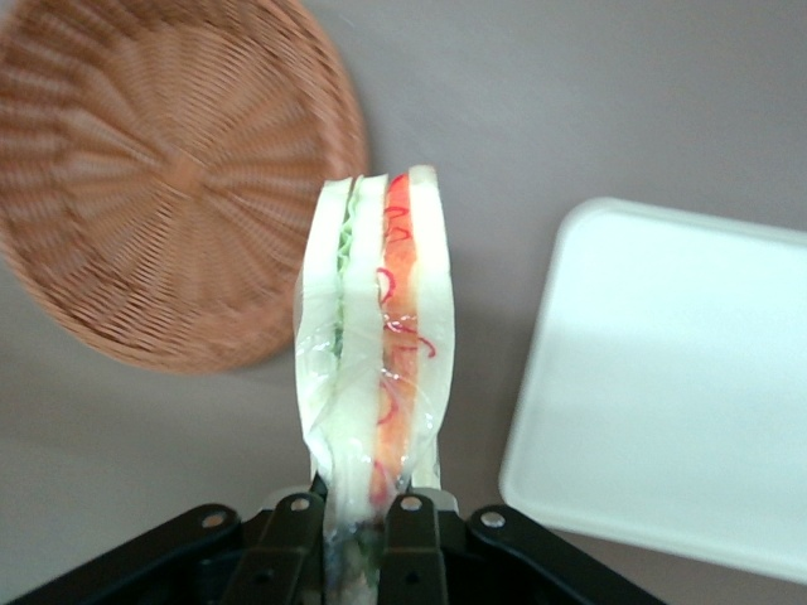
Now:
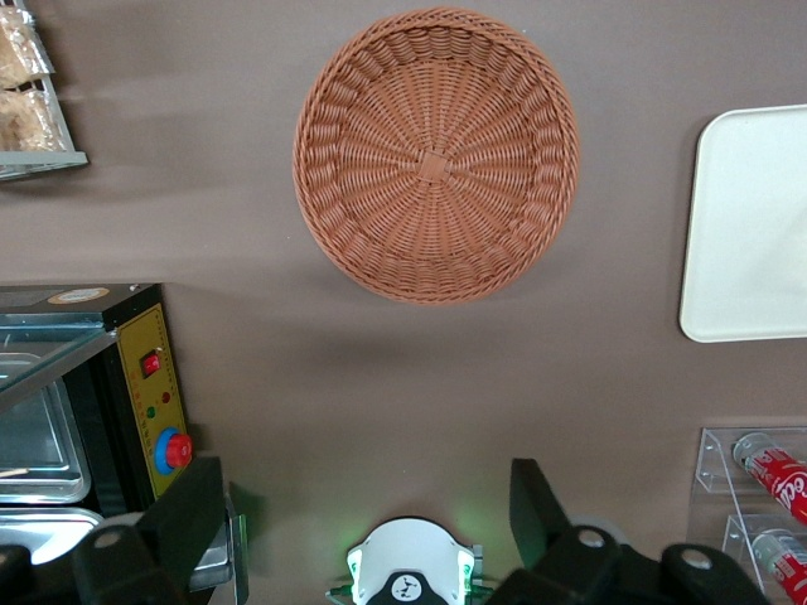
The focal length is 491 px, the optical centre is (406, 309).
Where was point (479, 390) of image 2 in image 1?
[224, 496]
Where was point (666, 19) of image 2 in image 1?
[538, 50]
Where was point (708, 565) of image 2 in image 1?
on the gripper
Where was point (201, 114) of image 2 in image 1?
out of view
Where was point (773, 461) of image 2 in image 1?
out of view
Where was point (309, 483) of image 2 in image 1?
out of view
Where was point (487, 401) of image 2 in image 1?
hidden
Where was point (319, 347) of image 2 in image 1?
[22, 383]
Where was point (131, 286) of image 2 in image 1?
out of view
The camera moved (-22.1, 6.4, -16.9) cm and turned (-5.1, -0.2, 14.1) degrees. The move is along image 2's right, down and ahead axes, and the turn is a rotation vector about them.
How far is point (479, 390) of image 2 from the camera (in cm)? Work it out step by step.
Match in image 1: (224, 496)
Lens distortion: small
Corrected for the turn = (224, 496) rotated by (5.1, 0.2, -14.1) degrees = (276, 484)
Shift in x = 276 - 479 = -203 px
Pixels from centre = 276 - 406 = -130 px
Depth = (focal length · move right - pixels from centre · move ahead) / shift = (491 · (-22.1) - (-130) · (-16.9)) / (-203) = (-10851.1 - 2197) / (-203) = -13048.1 / (-203) = 64.3 cm
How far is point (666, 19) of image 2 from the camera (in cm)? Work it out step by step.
Match in image 1: (538, 50)
Lens distortion: small
Corrected for the turn = (538, 50) rotated by (5.1, 0.2, -14.1) degrees = (471, -35)
Shift in x = 471 - 666 = -195 px
Pixels from centre = 471 - 406 = 65 px
Depth = (focal length · move right - pixels from centre · move ahead) / shift = (491 · (-22.1) - 65 · (-16.9)) / (-195) = (-10851.1 - (-1098.5)) / (-195) = -9752.6 / (-195) = 50.0 cm
